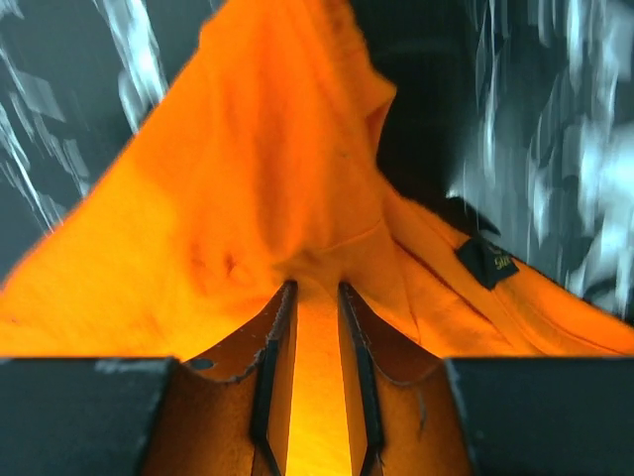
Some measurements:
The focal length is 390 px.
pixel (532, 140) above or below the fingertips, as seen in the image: above
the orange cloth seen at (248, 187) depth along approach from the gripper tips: 2.3cm
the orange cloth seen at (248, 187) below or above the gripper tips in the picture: above
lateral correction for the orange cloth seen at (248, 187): left
